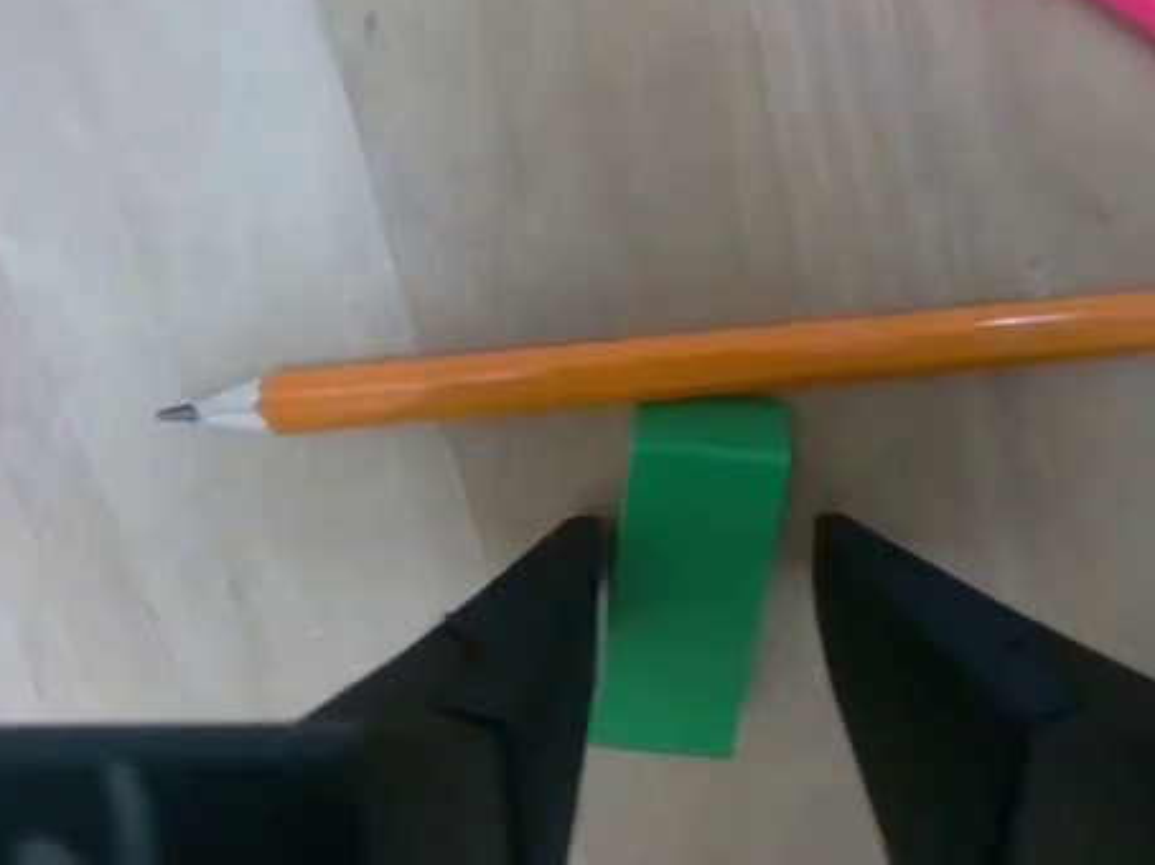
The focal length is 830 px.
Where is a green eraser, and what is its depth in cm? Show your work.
Location: (690, 583)
Opposite edges: (661, 750), (720, 399)
Apparent span = √((720 − 661)² + (750 − 399)²) = 356 px
Actual span ≈ 4.3 cm
Distance from the camera = focal length × actual span / apparent span = 830 × 4.3 / 356 = 10.0 cm
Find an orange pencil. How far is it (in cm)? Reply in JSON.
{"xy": [835, 354], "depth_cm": 9.4}
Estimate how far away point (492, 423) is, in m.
0.097
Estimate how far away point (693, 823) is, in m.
0.113
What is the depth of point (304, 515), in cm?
10.0
